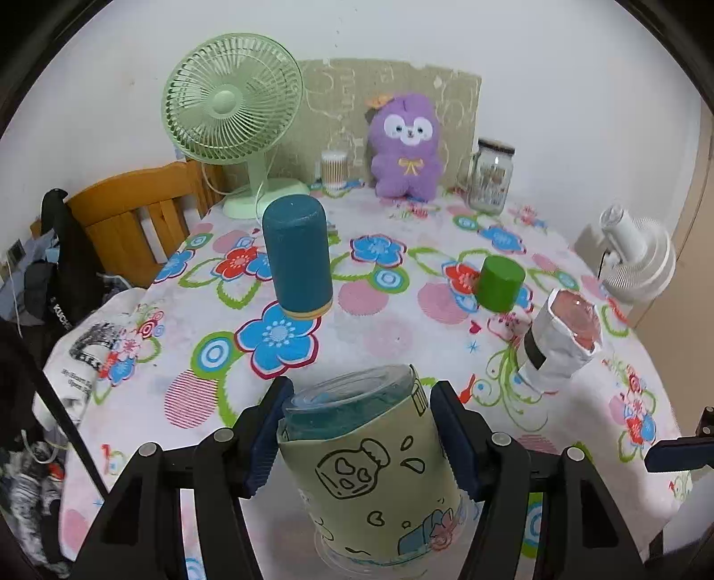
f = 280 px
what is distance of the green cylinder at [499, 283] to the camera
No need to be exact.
The camera is 25 centimetres from the green cylinder at [499, 283].
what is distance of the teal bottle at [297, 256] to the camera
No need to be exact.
The camera is 21 centimetres from the teal bottle at [297, 256].
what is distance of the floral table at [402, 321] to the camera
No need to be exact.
The camera is 27 centimetres from the floral table at [402, 321].
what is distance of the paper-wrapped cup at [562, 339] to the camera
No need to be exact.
The camera is 17 centimetres from the paper-wrapped cup at [562, 339].
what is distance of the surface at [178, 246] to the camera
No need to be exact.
The camera is 60 centimetres from the surface at [178, 246].
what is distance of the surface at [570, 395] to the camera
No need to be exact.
The camera is 20 centimetres from the surface at [570, 395].
